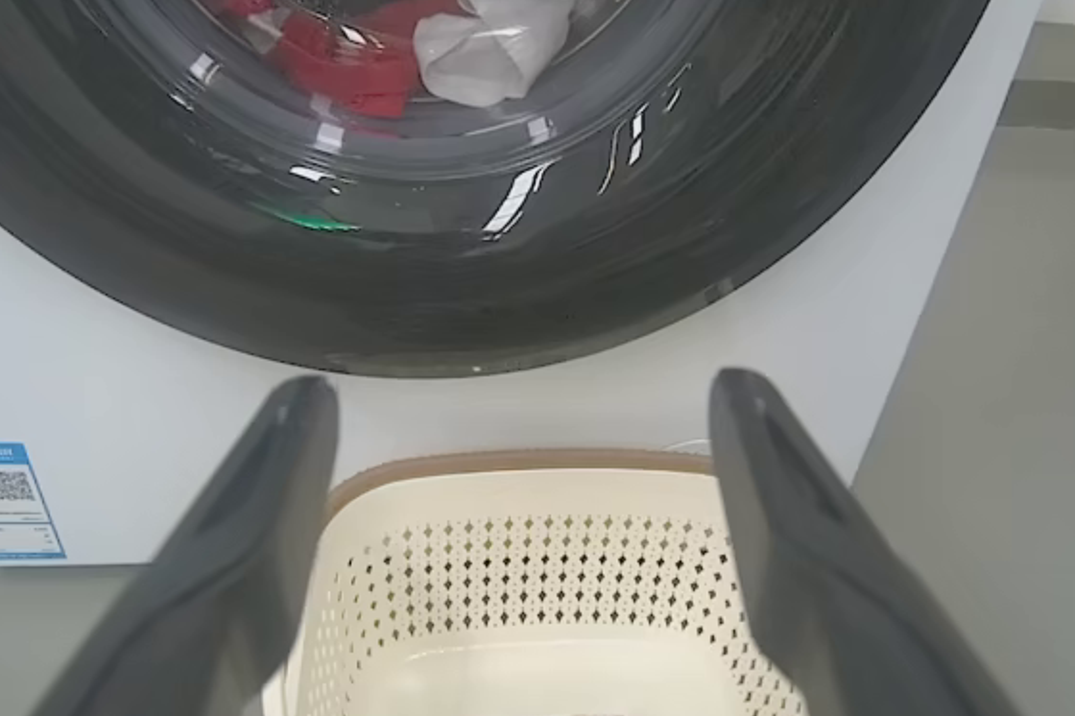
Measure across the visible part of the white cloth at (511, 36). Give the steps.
Real size ≈ 9.0 cm
Edge pixels: (420, 69), (570, 16)
Size in the image = sqrt((570 - 420)^2 + (69 - 16)^2) = 159 px
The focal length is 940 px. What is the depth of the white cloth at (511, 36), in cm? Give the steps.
Depth = focal length * real size / size in the image = 940 * 9.0 / 159 = 53.2 cm
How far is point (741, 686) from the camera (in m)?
0.610
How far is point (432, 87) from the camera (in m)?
0.534
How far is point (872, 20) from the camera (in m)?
0.397
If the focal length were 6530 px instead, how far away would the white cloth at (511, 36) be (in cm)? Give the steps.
Depth = focal length * real size / size in the image = 6530 * 9.0 / 159 = 369.6 cm
